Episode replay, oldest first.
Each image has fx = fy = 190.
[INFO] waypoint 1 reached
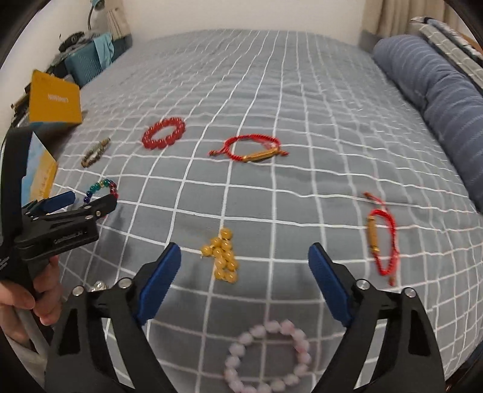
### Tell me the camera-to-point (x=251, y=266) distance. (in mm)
153 mm.

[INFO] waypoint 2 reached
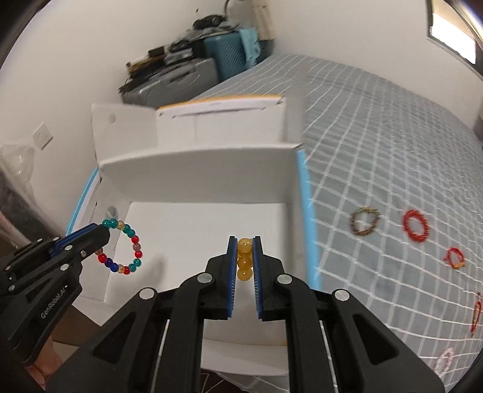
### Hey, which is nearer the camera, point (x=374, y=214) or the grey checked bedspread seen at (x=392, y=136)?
Point (x=374, y=214).

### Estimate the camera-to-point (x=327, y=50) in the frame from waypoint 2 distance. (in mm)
770 mm.

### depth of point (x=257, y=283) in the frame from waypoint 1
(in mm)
145 mm.

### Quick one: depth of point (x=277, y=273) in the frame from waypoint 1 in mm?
149 mm.

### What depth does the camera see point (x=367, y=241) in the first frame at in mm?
160 mm.

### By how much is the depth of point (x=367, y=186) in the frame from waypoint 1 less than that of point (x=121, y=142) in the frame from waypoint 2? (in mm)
110 mm.

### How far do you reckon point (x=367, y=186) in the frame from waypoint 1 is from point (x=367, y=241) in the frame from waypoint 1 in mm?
74 mm.

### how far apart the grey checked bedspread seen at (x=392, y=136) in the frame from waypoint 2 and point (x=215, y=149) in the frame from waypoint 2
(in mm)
572 mm.

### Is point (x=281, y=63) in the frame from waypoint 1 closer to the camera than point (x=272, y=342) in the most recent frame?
No.

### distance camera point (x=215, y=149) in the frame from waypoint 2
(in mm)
223 mm.

